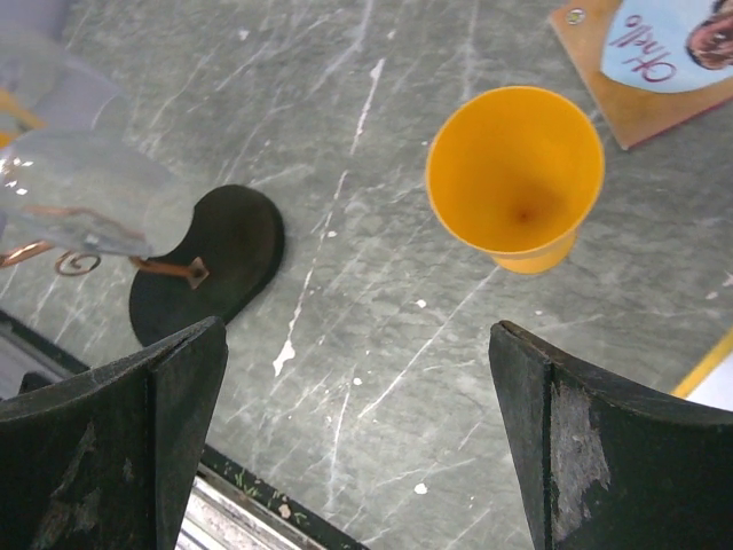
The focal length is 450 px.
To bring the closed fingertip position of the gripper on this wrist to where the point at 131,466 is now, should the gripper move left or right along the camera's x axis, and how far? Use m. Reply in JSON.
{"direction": "left", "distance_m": 0.046}

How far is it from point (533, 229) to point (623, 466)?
27.3 cm

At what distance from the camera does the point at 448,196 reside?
244 millimetres

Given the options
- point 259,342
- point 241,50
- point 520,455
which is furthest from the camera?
point 241,50

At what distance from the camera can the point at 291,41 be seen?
47.4 centimetres

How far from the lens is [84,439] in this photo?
0.076m

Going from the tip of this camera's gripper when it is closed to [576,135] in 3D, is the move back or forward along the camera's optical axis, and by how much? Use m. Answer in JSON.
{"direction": "forward", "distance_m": 0.072}

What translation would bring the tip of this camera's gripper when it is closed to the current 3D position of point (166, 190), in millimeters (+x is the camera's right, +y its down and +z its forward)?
(-125, -67, 127)

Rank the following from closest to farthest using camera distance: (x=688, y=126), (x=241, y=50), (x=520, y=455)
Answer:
(x=520, y=455) < (x=688, y=126) < (x=241, y=50)

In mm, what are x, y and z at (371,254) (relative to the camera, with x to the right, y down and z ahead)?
(-3, -16, 420)

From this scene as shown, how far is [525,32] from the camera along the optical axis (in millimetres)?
383

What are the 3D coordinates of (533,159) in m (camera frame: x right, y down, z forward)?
(0.096, -0.068, 0.272)

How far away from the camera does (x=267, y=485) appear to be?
1.523 feet

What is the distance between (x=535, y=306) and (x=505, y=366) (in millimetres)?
250

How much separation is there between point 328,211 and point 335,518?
11.36 inches

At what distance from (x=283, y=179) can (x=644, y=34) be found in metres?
0.336

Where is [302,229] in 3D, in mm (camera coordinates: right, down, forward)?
(-72, -42, 450)

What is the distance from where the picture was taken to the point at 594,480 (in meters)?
0.078

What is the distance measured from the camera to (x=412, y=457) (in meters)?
0.391

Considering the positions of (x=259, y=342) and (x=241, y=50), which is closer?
(x=259, y=342)

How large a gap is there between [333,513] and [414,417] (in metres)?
0.123

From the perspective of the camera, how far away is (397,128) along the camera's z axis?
0.420m

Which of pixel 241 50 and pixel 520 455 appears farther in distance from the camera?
pixel 241 50

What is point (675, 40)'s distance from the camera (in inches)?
13.15

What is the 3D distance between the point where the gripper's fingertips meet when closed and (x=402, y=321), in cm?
25.7

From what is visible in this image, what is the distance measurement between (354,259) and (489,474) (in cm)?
21.9

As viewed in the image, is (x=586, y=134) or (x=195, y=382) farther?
(x=586, y=134)
